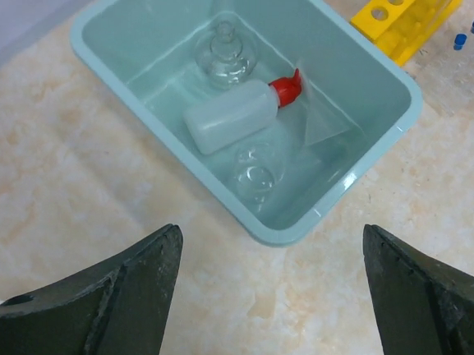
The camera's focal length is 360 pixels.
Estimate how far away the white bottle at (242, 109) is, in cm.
44.6
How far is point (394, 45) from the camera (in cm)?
50.0
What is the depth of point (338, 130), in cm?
46.6
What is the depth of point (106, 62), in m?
0.370
